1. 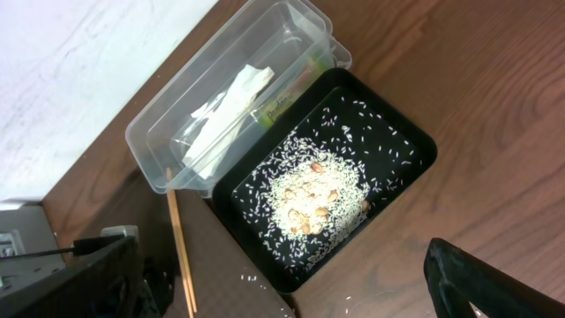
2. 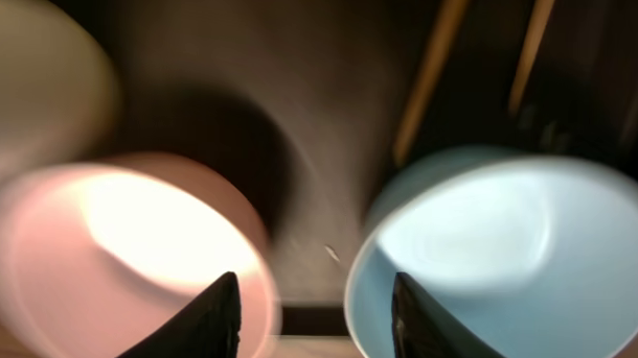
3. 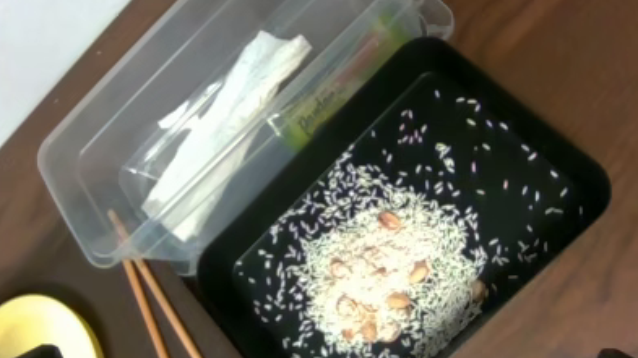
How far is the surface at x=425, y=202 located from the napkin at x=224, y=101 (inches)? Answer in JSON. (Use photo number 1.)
{"answer_in": 13.1}

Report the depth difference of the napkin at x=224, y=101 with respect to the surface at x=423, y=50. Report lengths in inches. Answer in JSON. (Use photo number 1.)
{"answer_in": 3.1}

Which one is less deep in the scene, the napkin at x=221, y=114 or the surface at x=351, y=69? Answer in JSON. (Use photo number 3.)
{"answer": "surface at x=351, y=69"}

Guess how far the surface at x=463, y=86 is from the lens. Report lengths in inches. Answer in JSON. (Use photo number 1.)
{"answer_in": 14.5}

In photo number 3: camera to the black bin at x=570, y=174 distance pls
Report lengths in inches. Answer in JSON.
{"answer_in": 14.7}

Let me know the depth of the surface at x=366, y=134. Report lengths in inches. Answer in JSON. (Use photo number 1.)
{"answer_in": 15.7}

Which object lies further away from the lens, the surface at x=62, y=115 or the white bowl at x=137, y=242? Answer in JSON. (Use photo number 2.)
{"answer": "white bowl at x=137, y=242"}

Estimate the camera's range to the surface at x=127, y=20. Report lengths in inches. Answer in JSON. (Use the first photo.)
{"answer_in": 18.7}

